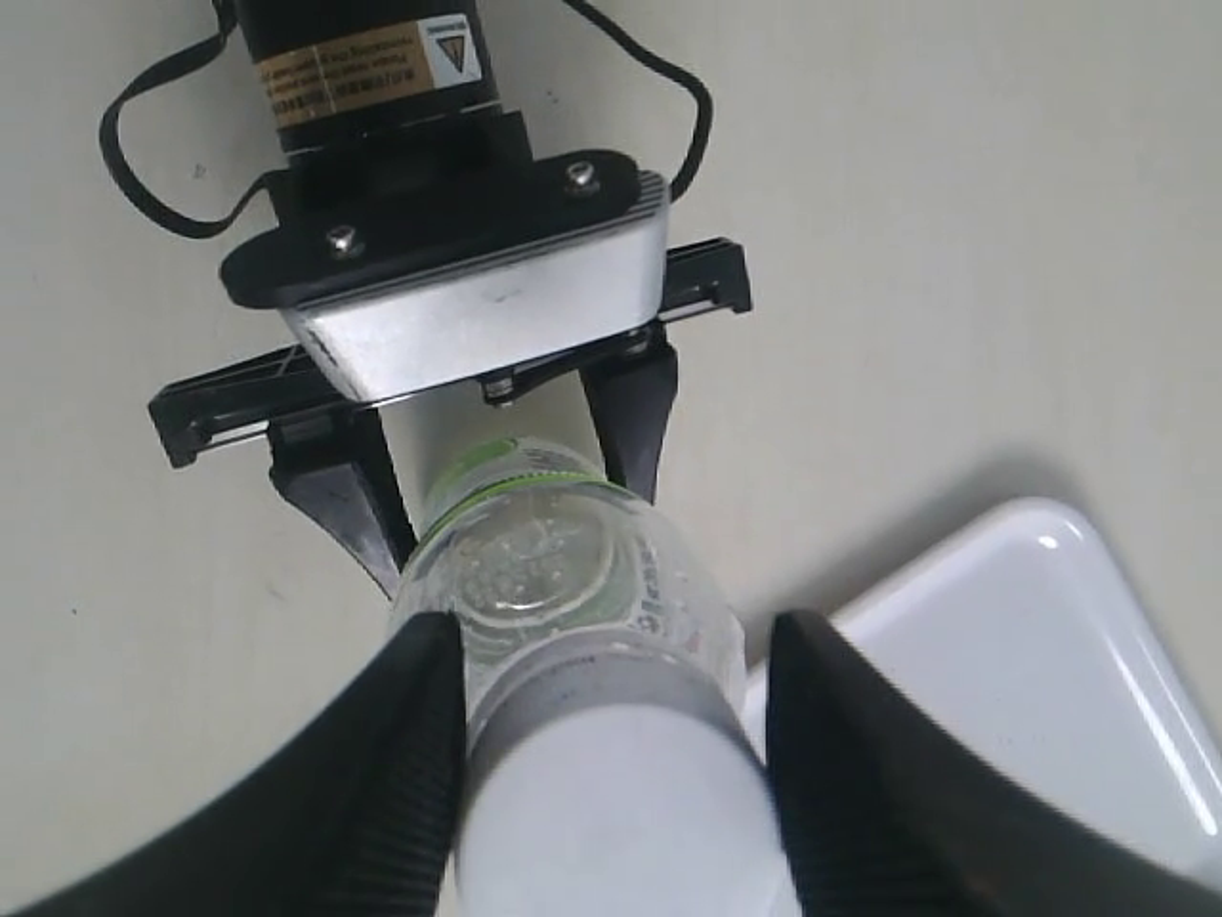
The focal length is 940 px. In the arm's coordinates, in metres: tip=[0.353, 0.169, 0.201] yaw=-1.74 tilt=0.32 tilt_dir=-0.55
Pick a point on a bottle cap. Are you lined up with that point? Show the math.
Bottle cap: pixel (611, 801)
Going straight down, the gripper lands at: (620, 685)
Error right in the picture ≈ -0.004 m
Error up in the picture ≈ -0.005 m
Picture right, in the arm's axes = (cos(yaw), sin(yaw)) = (cos(-1.74), sin(-1.74)) = (-0.168, -0.986)
Picture up, in the arm's axes = (-sin(yaw), cos(yaw)) = (0.986, -0.168)
Move = error right × picture right + error up × picture up = -0.004 × (-0.168, -0.986) + (-0.005) × (0.986, -0.168) = (-0.004, 0.005) m
Goal = tip + move = (0.353, 0.169) + (-0.004, 0.005) = (0.349, 0.174) m
Length of the move = √((-0.004)² + 0.005²) = 0.006 m
Lined up (within 0.02 m)? 0.006 < 0.02, so yes
